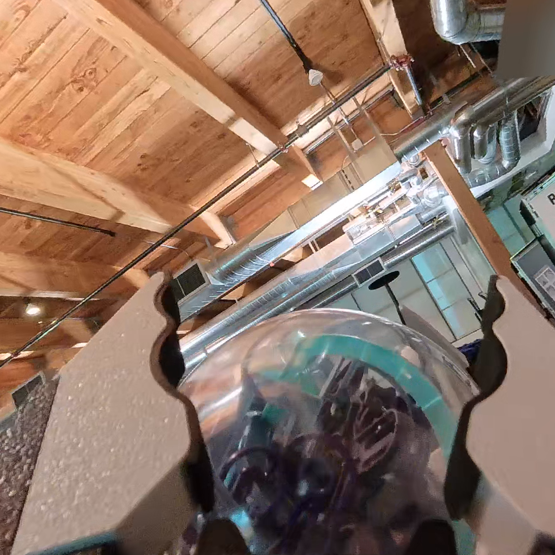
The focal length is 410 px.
Out of the spot at [458, 391] and the spot at [376, 175], which is closer in?
[A] the spot at [376, 175] [B] the spot at [458, 391]
B

Which of the wooden ceiling seen at [53, 36] or the spot at [209, 553] is the shorter distance from the camera?
[A] the wooden ceiling seen at [53, 36] [B] the spot at [209, 553]
B

If I'm looking through this camera, how far away is the spot at [130, 223]?
[A] 376 centimeters [B] 654 centimeters
A

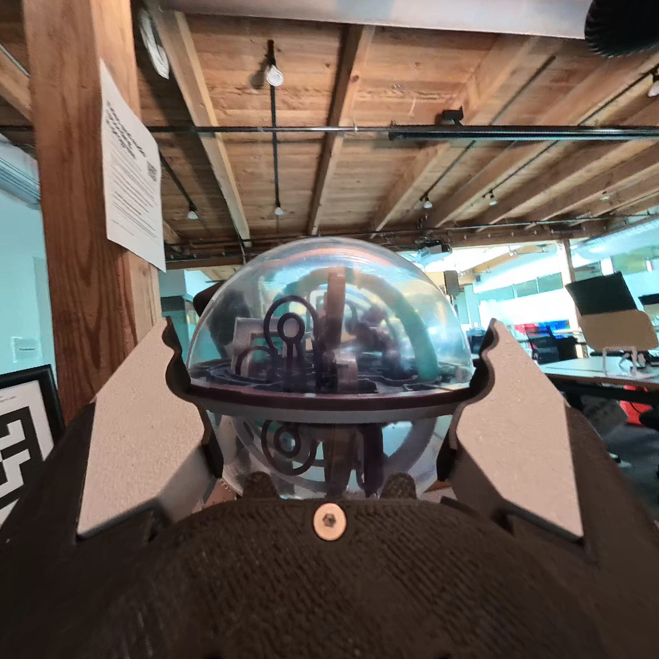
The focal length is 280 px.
Out of the maze ball seen at [328, 338] and the framed black-and-white marker seen at [21, 428], which is closer in?
[A] the framed black-and-white marker [B] the maze ball
B

Which of the spot at [390, 427] or the spot at [288, 51] is the shorter distance from the camera?
[A] the spot at [390, 427] [B] the spot at [288, 51]
A

If I'm looking through this camera, how far away is the paper notice seen at [131, 171]?
[A] 75 centimeters [B] 51 centimeters
A

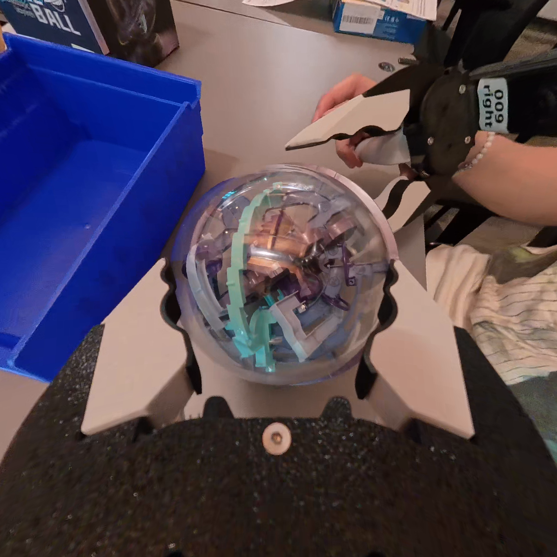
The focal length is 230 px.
Out of the spot at [89, 204] and the maze ball seen at [281, 271], which is closer in?
[A] the spot at [89, 204] [B] the maze ball seen at [281, 271]
B

Which of the spot at [199, 112] or the spot at [422, 256] is the shorter distance from the camera?
[A] the spot at [199, 112] [B] the spot at [422, 256]
A

If I'm looking through this camera, how far away is the spot at [68, 200]?
[A] 29 centimeters [B] 14 centimeters
A

